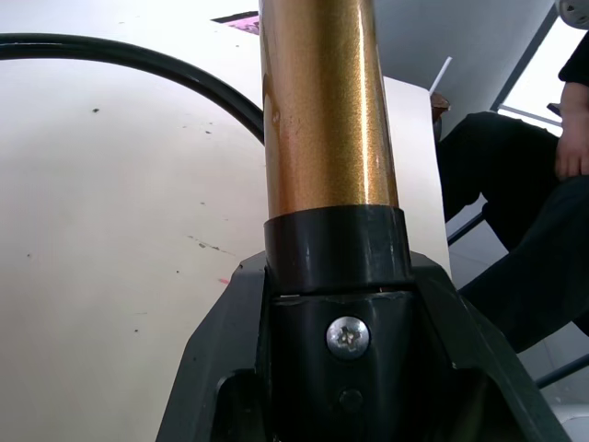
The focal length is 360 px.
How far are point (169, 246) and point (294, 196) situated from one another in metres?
0.14

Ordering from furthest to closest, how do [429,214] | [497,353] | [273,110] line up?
[429,214] > [273,110] > [497,353]

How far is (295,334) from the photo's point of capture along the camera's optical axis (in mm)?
67

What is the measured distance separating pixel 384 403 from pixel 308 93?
6.1 cm

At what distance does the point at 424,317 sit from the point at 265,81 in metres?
0.06

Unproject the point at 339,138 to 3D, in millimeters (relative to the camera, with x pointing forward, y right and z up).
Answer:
(72, 9, 17)

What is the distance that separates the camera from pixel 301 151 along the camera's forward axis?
0.242 ft

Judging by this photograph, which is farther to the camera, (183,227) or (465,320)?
(183,227)

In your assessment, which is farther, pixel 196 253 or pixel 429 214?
pixel 429 214

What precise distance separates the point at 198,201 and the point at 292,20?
168 mm

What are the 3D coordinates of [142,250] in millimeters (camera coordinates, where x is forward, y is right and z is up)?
(192, -81, -14)

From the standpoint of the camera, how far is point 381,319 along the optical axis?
6.5cm

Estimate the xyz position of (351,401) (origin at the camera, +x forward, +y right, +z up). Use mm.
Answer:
(63, 10, -31)

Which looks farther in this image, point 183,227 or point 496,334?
point 183,227

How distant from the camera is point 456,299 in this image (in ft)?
0.22

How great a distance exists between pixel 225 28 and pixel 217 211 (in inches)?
16.86

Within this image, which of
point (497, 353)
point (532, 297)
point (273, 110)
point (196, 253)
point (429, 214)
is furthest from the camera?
point (532, 297)

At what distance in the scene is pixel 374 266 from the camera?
69mm

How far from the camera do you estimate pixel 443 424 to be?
61 millimetres

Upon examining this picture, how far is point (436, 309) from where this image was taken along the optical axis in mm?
66

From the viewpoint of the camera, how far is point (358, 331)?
6.4 cm

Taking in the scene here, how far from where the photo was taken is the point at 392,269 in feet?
0.23

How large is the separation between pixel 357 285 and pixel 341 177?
0.83 inches
